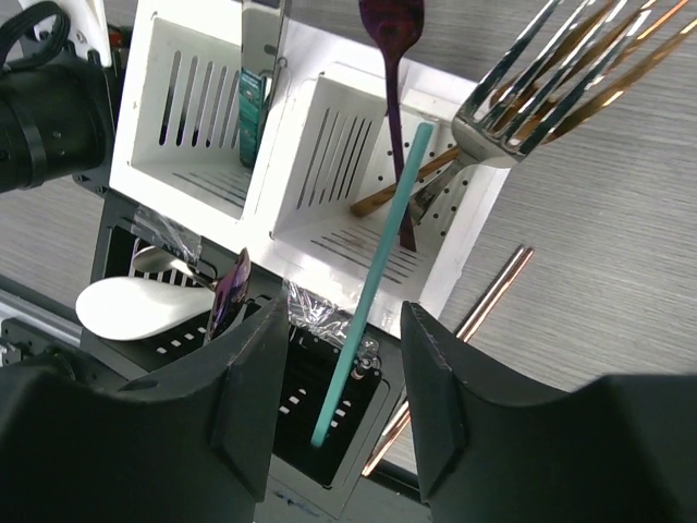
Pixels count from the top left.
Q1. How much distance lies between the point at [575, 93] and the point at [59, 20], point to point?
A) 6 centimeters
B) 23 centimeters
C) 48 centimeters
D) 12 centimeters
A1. B

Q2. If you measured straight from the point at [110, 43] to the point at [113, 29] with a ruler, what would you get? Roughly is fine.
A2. 1 centimeter

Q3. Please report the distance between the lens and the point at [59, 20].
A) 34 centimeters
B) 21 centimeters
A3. B

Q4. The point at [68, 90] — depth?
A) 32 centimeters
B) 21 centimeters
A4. B

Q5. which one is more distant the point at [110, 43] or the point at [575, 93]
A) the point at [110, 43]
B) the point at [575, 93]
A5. A

